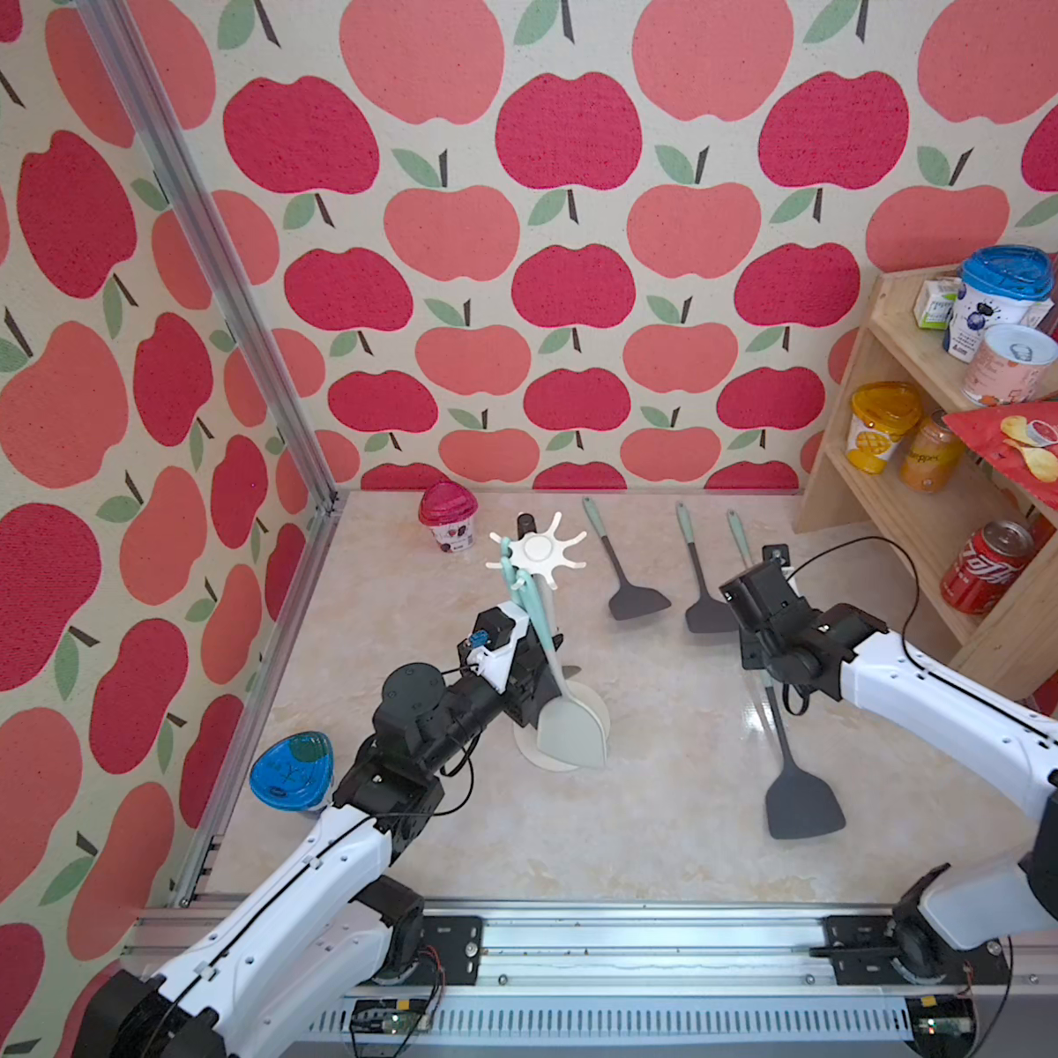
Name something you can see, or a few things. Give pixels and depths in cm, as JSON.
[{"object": "red chips bag", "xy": [1053, 451], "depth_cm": 63.4}, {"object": "pink lid yogurt cup", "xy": [446, 509], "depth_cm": 107.2}, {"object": "orange schweppes can", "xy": [930, 457], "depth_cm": 88.4}, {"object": "blue lid yogurt tub", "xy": [998, 286], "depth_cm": 70.6}, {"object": "yellow mango cup", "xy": [883, 411], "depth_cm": 90.9}, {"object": "wooden shelf unit", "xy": [1002, 581], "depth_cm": 73.6}]
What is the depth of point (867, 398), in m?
0.91
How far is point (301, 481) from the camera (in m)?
1.22
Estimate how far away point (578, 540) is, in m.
0.63
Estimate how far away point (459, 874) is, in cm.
81.4
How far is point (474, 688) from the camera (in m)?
0.67
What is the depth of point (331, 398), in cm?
111.1
